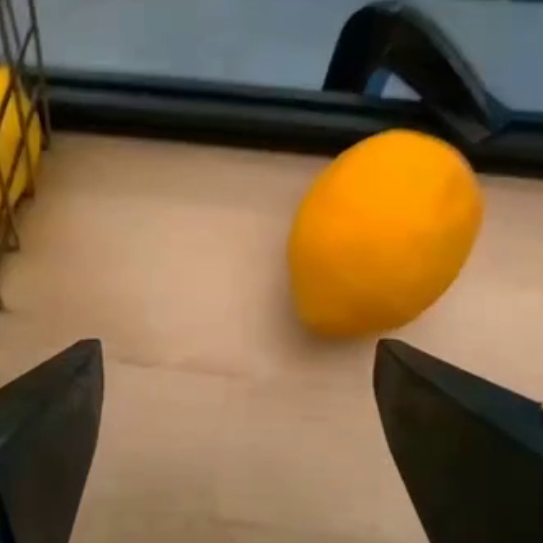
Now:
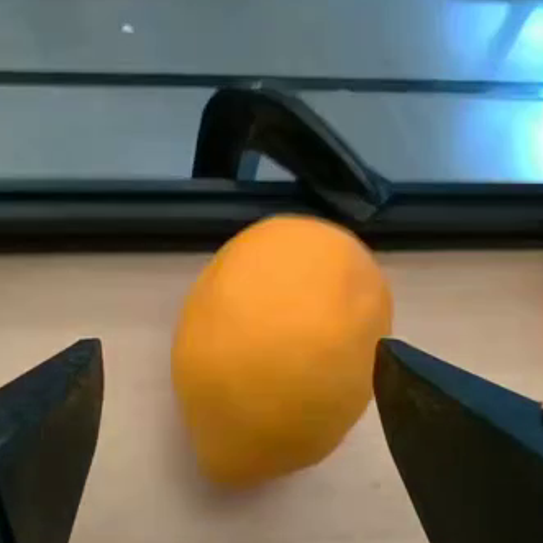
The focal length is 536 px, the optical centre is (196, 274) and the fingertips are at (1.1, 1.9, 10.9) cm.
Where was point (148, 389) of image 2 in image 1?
[268, 256]
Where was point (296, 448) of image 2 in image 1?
[376, 321]
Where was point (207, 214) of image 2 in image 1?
[333, 124]
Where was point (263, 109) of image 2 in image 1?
[398, 31]
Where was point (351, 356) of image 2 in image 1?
[436, 256]
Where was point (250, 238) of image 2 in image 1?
[367, 149]
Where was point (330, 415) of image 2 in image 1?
[409, 300]
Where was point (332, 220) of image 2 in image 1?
[445, 140]
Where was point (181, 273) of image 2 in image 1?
[303, 173]
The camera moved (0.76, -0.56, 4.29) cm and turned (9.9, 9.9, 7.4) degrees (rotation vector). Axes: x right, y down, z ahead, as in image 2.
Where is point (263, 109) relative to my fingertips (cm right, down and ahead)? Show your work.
Same point in image 1: (398, 31)
Lens distortion: small, but the shift is too small to rely on once the turn is undone
Depth ≈ 20.3 cm
Right of the camera = (x - centre x) · depth / focal length = (263 - 196) · 20.3 / 536 = 2.5 cm
Down from the camera = (y - centre y) · depth / focal length = (109 - 274) · 20.3 / 536 = -6.2 cm
Offset = (right, down, depth) - fingertips = (2.5, -6.2, 20.3) - (1.1, 1.9, 10.9) = (1.4, -8.1, 9.4) cm
Would closing now pinch that exact spot? no
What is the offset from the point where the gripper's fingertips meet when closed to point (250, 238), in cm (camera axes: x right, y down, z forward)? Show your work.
Same point in image 1: (367, 149)
Lens distortion: small
Without the rotation = (367, 149) rotated by (-9.9, -9.9, -7.4) degrees = (256, 233)
Parallax in x = 256 - 250 = 6 px, too small to triangulate
Depth ≈ 14.8 cm
Right of the camera = (x - centre x) · depth / focal length = (250 - 196) · 14.8 / 536 = 1.5 cm
Down from the camera = (y - centre y) · depth / focal length = (238 - 274) · 14.8 / 536 = -1.0 cm
Offset = (right, down, depth) - fingertips = (1.5, -1.0, 14.8) - (1.1, 1.9, 10.9) = (0.4, -2.9, 3.9) cm
Would closing now pinch that exact spot? no
